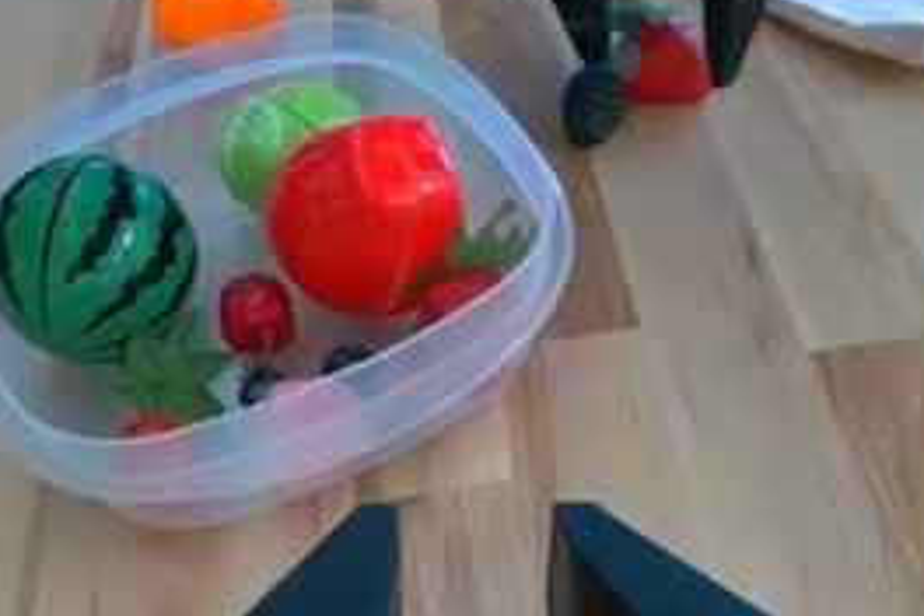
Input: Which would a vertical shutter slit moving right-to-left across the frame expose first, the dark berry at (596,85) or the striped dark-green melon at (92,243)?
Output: the dark berry
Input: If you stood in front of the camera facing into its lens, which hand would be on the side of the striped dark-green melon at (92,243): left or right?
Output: right
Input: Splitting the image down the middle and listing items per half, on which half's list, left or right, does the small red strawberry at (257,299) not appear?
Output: right
